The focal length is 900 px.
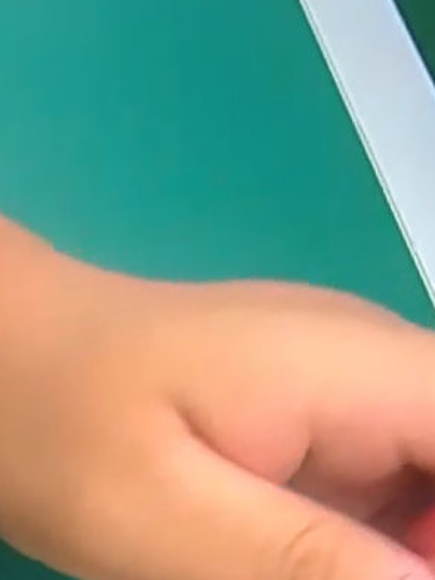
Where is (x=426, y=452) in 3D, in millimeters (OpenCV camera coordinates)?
(36, 28, 151)

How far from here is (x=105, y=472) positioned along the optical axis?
0.500ft

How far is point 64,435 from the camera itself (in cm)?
15.6

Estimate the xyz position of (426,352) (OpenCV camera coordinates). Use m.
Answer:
(0.036, 0.011, 0.155)

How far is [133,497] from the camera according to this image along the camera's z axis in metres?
0.150

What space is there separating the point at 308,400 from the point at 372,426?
0.040 feet

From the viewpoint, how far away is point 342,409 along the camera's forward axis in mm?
151

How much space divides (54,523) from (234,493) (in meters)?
0.034

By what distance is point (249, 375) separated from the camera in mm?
154

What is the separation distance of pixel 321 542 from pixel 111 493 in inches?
1.44

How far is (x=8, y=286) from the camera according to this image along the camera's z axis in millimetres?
188

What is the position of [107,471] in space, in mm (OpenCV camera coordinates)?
(-19, 31, 152)

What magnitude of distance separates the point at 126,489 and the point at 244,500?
0.067 ft

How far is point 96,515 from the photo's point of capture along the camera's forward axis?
151 mm

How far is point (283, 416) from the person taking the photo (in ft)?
0.496

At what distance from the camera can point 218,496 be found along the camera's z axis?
0.148m

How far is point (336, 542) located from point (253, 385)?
0.030 m

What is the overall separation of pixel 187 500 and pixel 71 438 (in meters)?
0.024
